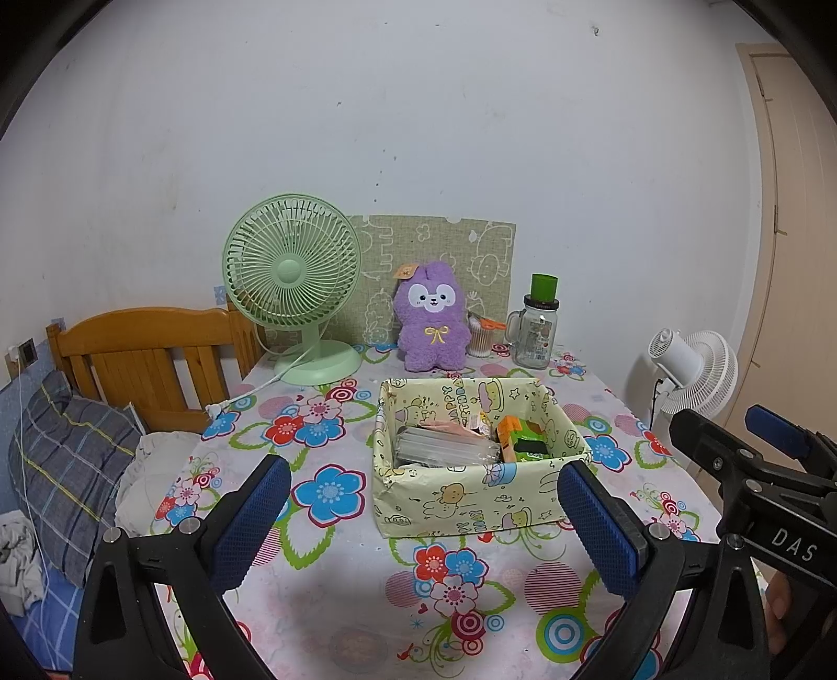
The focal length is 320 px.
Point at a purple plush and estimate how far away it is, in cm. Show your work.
Pixel: (434, 336)
Endpoints: (400, 321), (464, 314)
Size in pixels = sqrt((464 - 400)^2 + (321 - 314)^2) = 64 px
True size ≈ 12.2 cm
Distance from the camera = focal length * true size / size in pixels = 320 * 12.2 / 64 = 61.0 cm
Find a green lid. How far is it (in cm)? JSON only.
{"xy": [544, 284], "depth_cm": 56.3}
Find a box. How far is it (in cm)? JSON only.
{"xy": [475, 499], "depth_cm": 24.9}
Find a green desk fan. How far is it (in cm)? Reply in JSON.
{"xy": [292, 256], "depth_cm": 40.5}
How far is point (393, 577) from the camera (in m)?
0.242
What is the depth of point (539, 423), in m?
0.352
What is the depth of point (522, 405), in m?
0.389
